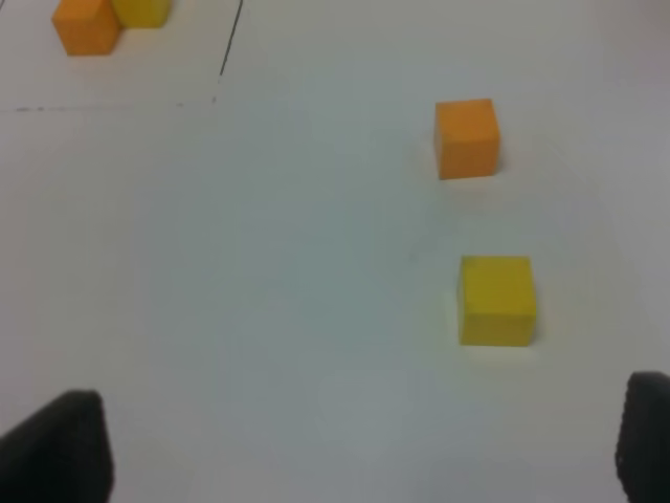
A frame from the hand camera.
(1) So is the orange block near x=466, y=125 closer to the fingertips, or the yellow cube near x=496, y=290?
Solution: Pretty sure it's the yellow cube.
